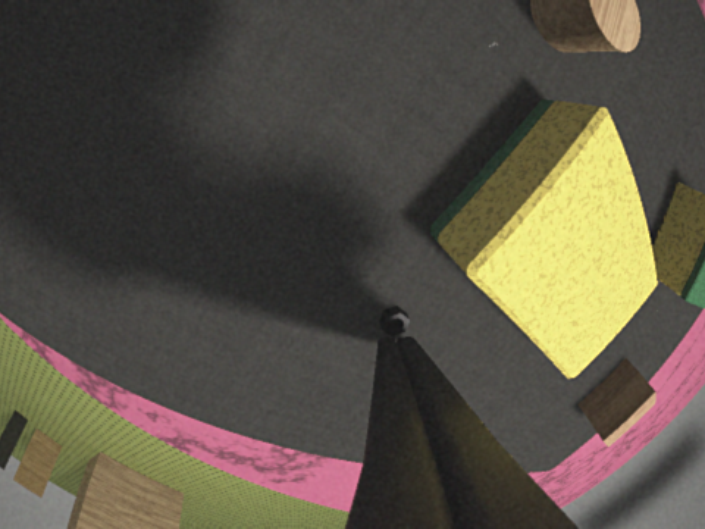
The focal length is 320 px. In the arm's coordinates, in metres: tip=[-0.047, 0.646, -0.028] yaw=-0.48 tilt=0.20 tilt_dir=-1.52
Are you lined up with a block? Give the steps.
Block: pixel (619, 401)
Where the gripper would land: (392, 335)
Gap right in the image ~ 0.196 m
Gap up in the image ~ -0.088 m
Image right, in the arm's axes = (cos(yaw), sin(yaw)) = (cos(-0.48), sin(-0.48)) = (0.887, -0.462)
Image up, in the arm's axes = (-sin(yaw), cos(yaw)) = (0.462, 0.887)
Move = gap right * image right + gap up * image up = 0.196 * (0.887, -0.462) + (-0.088) * (0.462, 0.887) = (0.133, -0.169) m
Goal = tip + move = (-0.047, 0.646) + (0.133, -0.169) = (0.086, 0.477) m
Distance to move = sqrt(0.133**2 + (-0.169)**2) = 0.215 m
Lined up (within 0.02 m)? 0.215 >= 0.02, so no
